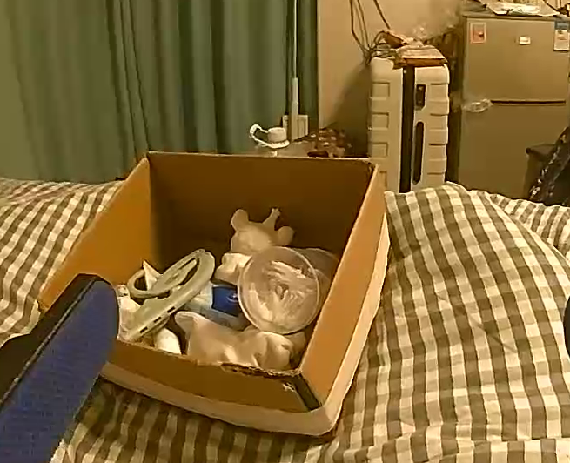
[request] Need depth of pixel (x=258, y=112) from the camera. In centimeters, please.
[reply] Close to 230.9 centimeters.
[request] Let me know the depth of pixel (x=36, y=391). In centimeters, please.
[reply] Around 8.3 centimeters.
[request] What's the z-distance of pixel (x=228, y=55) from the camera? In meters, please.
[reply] Its depth is about 2.182 meters.
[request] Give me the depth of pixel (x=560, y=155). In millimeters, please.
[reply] Looks like 1165 millimeters.
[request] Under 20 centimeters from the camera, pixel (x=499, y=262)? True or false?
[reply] False
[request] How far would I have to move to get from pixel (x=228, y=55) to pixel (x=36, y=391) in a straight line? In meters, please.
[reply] Roughly 2.243 meters.
